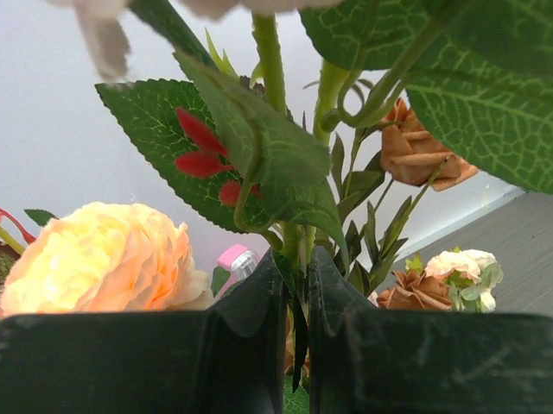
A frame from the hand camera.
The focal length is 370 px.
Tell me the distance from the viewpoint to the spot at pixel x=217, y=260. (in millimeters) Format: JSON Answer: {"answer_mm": 534}
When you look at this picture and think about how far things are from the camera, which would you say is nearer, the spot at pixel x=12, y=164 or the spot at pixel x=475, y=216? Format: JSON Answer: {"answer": "spot at pixel x=12, y=164"}
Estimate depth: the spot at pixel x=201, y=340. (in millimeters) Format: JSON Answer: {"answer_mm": 35}
